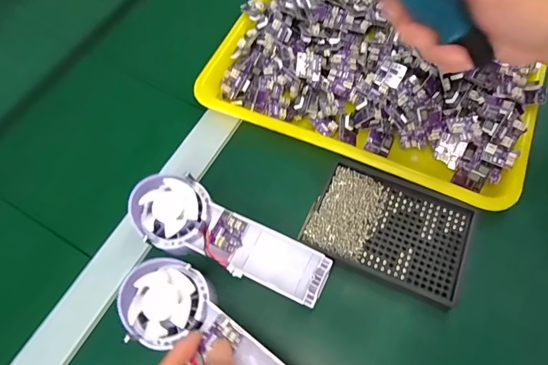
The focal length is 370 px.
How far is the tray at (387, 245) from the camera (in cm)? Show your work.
Opposite edges: (317, 199), (464, 263)
Real size: about 14.2 cm
Apparent size = sqrt((464 - 317)^2 + (263 - 199)^2) = 160 px
Distance from the camera = focal length * real size / apparent size = 370 * 14.2 / 160 = 32.8 cm
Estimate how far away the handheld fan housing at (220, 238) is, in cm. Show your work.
Opposite edges: (131, 191), (323, 288)
Real size: about 18.3 cm
Apparent size = sqrt((323 - 131)^2 + (288 - 191)^2) = 215 px
Distance from the camera = focal length * real size / apparent size = 370 * 18.3 / 215 = 31.5 cm
